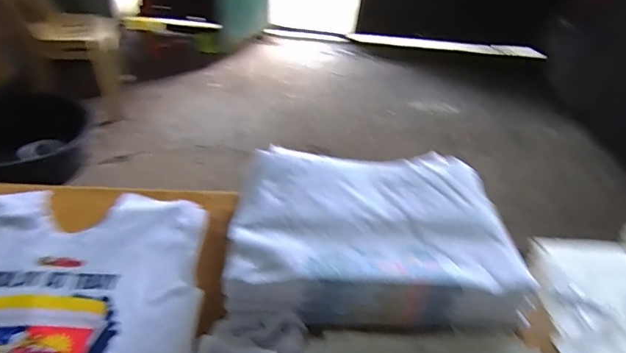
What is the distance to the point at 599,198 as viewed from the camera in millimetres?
2372

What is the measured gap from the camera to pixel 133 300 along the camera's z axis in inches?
31.87

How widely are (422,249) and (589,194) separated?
2.08 metres

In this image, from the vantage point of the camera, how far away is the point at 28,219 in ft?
2.96

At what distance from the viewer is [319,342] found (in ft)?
2.48

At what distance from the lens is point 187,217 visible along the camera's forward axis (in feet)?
3.15

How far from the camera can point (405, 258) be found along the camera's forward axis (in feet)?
2.64

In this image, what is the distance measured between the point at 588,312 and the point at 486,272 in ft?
0.99

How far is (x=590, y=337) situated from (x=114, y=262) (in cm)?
93.7

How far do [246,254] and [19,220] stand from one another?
0.48 metres

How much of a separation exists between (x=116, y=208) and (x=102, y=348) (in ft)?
1.00

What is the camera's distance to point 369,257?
2.656ft

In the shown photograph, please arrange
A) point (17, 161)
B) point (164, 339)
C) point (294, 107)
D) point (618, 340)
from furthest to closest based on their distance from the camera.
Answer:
point (294, 107)
point (17, 161)
point (618, 340)
point (164, 339)

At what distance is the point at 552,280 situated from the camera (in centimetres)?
98.8

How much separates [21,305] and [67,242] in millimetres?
137

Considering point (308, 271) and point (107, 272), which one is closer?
point (308, 271)

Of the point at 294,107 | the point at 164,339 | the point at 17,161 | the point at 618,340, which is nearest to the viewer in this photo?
the point at 164,339

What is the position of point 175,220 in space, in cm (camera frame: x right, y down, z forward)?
(-28.8, 9.4, 94.7)

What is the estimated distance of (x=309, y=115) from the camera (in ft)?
8.62

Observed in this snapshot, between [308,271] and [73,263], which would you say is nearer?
[308,271]

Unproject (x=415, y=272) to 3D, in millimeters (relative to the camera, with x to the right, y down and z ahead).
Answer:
(181, 169, 771)

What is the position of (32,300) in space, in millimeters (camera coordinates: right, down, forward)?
(-483, 215, 786)

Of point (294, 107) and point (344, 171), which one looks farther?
point (294, 107)
